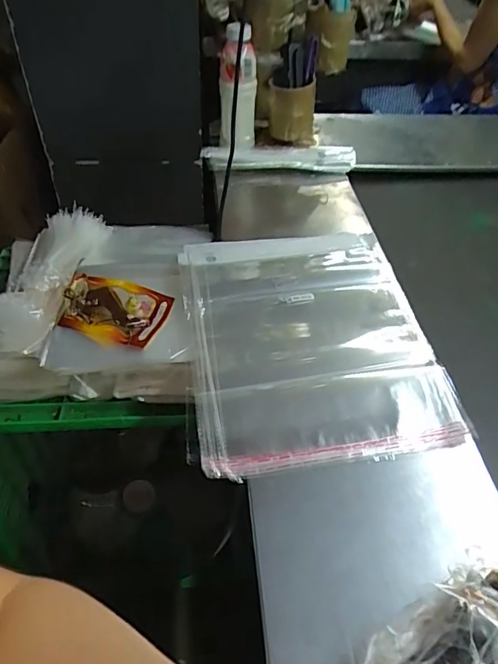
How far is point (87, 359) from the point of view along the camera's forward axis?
1.953ft

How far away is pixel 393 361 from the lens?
1.864ft

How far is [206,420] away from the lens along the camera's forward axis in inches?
20.42

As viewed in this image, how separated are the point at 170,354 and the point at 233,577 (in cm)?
58.5

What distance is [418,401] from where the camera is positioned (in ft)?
1.742

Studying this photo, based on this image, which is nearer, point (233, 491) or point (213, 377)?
point (213, 377)

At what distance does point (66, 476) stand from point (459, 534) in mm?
831

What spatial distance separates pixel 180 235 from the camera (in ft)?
2.613

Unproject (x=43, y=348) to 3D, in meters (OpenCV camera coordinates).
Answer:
(-0.265, 0.022, 0.629)

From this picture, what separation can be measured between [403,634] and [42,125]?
6.154ft

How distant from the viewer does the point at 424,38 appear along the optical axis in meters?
1.471

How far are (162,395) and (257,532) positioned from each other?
0.234 meters

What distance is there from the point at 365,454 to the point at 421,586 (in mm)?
125

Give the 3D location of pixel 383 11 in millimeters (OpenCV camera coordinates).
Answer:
(356, -852, 1294)

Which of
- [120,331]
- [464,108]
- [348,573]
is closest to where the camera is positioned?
[348,573]

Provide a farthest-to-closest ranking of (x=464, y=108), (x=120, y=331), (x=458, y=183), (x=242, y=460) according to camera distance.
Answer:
(x=464, y=108)
(x=458, y=183)
(x=120, y=331)
(x=242, y=460)

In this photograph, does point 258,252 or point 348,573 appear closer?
point 348,573

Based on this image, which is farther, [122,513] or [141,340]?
[122,513]

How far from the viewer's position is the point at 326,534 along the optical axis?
1.450ft

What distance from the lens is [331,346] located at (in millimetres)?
586

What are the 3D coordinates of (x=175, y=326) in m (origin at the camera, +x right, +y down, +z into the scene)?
(-0.094, -0.007, 0.626)

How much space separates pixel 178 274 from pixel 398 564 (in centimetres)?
45.3

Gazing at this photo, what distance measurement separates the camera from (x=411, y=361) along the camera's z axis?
0.568 meters
